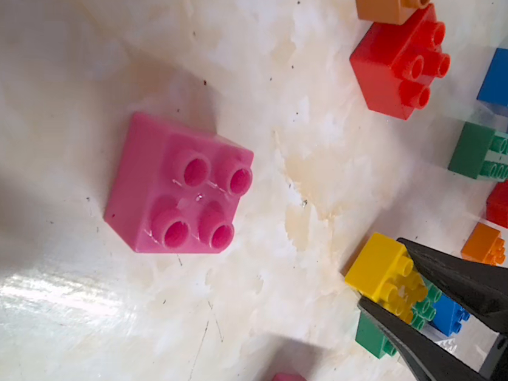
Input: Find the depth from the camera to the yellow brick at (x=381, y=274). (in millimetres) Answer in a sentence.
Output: Looking through the camera, the yellow brick at (x=381, y=274) is about 215mm away.
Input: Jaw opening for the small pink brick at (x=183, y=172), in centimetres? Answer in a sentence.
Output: The real-world width of the small pink brick at (x=183, y=172) is close to 3.4cm.
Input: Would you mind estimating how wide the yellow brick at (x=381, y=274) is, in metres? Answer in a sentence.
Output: To fit around the yellow brick at (x=381, y=274), the fingers should spread 0.029m.
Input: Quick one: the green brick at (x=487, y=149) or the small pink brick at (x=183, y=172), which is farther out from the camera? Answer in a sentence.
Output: Out of the small pink brick at (x=183, y=172) and the green brick at (x=487, y=149), the one further from the camera is the green brick.
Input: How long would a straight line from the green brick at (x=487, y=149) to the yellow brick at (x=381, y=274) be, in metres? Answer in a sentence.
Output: The Euclidean distance from the green brick at (x=487, y=149) to the yellow brick at (x=381, y=274) measures 0.111m.
